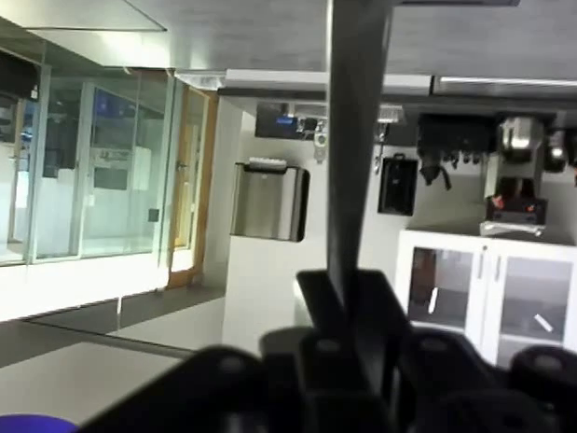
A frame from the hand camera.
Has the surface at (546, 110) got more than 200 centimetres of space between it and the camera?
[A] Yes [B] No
A

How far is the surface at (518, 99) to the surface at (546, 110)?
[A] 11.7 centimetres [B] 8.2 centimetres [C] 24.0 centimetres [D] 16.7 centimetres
A

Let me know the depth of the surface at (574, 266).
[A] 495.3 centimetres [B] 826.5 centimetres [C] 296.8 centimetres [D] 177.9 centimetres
C

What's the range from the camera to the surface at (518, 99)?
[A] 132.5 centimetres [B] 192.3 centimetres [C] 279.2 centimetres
C

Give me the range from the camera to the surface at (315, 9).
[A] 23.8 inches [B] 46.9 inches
B

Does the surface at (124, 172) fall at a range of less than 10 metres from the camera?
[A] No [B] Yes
B

